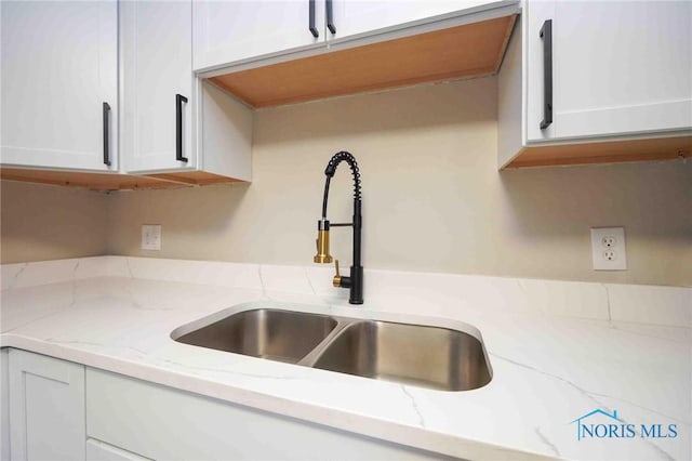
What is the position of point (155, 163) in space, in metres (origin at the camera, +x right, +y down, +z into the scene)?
(-0.67, -0.23, 1.01)

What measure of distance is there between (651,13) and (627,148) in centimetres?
29

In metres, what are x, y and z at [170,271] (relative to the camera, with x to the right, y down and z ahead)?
(-0.81, 0.19, 1.33)

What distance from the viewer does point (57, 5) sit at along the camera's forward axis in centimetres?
98

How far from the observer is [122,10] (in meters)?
1.05

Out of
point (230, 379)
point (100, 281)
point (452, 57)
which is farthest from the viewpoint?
point (100, 281)

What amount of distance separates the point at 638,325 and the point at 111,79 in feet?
6.06

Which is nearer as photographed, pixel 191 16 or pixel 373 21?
pixel 373 21

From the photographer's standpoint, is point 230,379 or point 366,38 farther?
point 366,38

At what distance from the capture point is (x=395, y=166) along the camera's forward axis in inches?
40.6

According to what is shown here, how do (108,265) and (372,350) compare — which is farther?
(108,265)

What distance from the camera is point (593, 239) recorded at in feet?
2.80

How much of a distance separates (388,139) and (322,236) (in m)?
0.44

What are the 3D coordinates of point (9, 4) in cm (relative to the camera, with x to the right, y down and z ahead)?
(-106, -71, 91)

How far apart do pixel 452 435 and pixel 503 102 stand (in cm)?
87

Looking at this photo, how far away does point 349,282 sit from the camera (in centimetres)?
97

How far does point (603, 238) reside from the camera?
843 mm

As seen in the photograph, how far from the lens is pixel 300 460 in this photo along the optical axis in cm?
47

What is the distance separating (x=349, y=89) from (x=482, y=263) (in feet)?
2.53

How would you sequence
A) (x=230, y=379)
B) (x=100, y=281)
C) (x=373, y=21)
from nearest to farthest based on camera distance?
(x=230, y=379) → (x=373, y=21) → (x=100, y=281)

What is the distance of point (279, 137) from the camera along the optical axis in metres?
1.18

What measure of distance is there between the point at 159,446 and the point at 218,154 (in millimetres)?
863

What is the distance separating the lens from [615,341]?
672 millimetres
